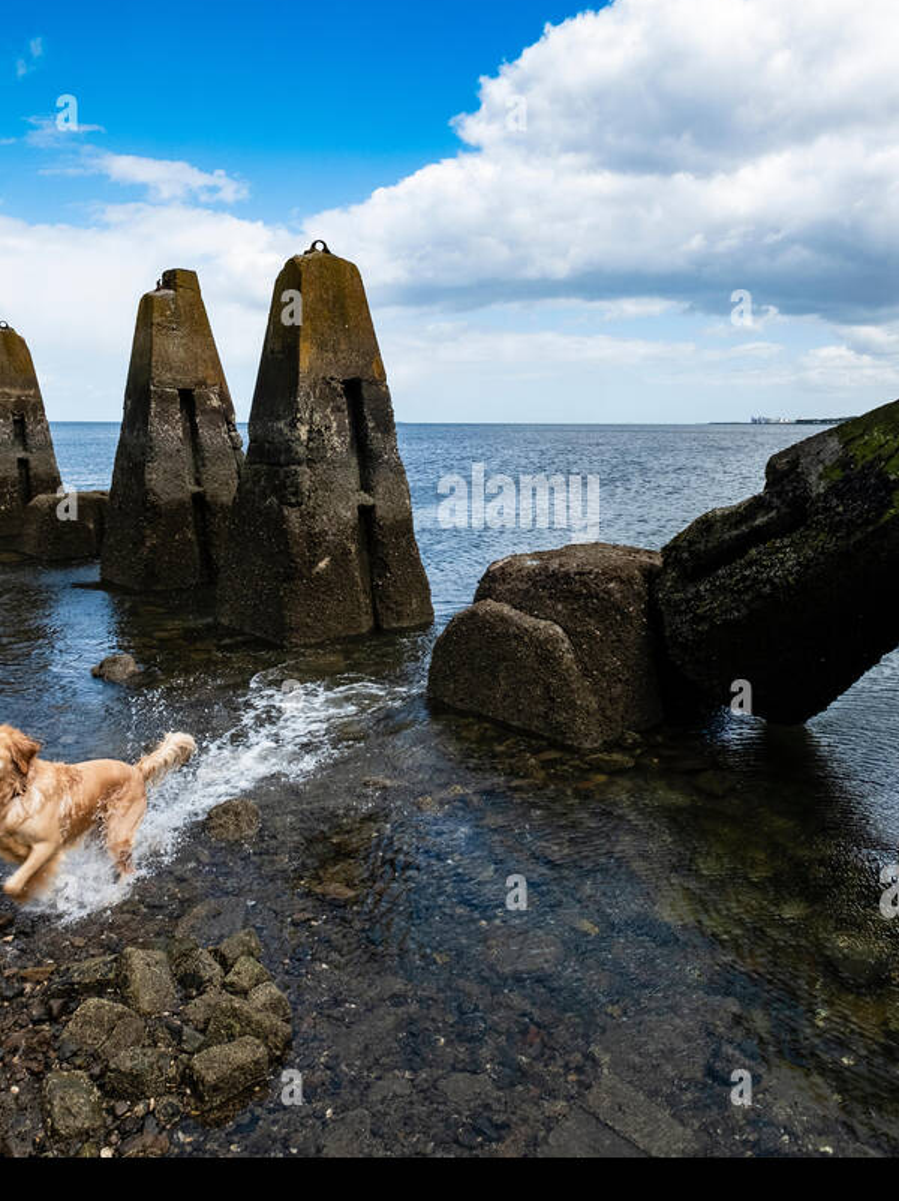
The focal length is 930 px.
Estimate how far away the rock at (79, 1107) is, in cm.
390.8
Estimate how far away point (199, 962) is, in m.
4.988
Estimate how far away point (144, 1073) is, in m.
4.113
